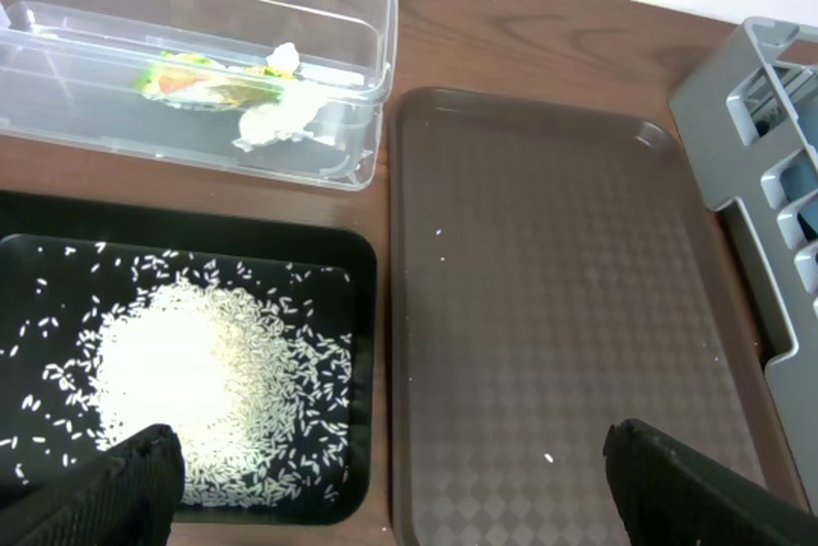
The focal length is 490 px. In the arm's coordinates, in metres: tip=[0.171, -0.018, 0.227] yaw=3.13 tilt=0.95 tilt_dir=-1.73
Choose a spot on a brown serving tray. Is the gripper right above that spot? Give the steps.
Brown serving tray: at (567, 332)
Spot straight below the gripper: (309, 502)
Gap right in the picture ~ 0.190 m
Gap up in the picture ~ 0.124 m
Picture right, in the arm's axes = (cos(yaw), sin(yaw)) = (cos(3.13), sin(3.13)) = (-1.000, 0.012)
Picture up, in the arm's axes = (-sin(yaw), cos(yaw)) = (-0.012, -1.000)
Move = gap right * picture right + gap up * picture up = 0.190 * (-1.000, 0.012) + 0.124 * (-0.012, -1.000) = (-0.191, -0.122) m
Target = tip + move = (0.171, -0.018) + (-0.191, -0.122) = (-0.020, -0.140) m
Length of the move = sqrt((-0.191)**2 + (-0.122)**2) = 0.227 m
Lined up (within 0.02 m)? 0.227 >= 0.02, so no
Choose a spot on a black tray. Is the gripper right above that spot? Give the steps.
Black tray: at (2, 234)
Spot straight below the gripper: (309, 502)
Gap right in the picture ~ -0.221 m
Gap up in the picture ~ 0.160 m
Picture right, in the arm's axes = (cos(yaw), sin(yaw)) = (cos(3.13), sin(3.13)) = (-1.000, 0.012)
Picture up, in the arm's axes = (-sin(yaw), cos(yaw)) = (-0.012, -1.000)
Move = gap right * picture right + gap up * picture up = -0.221 * (-1.000, 0.012) + 0.160 * (-0.012, -1.000) = (0.219, -0.163) m
Target = tip + move = (0.171, -0.018) + (0.219, -0.163) = (0.390, -0.181) m
Length of the move = sqrt(0.219**2 + (-0.163)**2) = 0.273 m
Lined up (within 0.02 m)? 0.273 >= 0.02, so no
